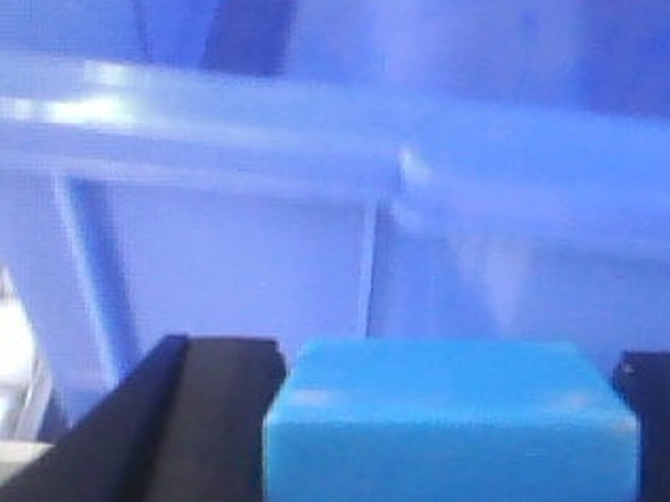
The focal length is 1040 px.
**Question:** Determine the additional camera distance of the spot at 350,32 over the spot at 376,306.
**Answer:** Around 223 millimeters

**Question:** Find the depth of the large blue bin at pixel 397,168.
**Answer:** Around 213 millimeters

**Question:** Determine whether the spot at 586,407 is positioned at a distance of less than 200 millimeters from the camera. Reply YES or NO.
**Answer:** YES

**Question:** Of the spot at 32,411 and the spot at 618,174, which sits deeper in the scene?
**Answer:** The spot at 32,411

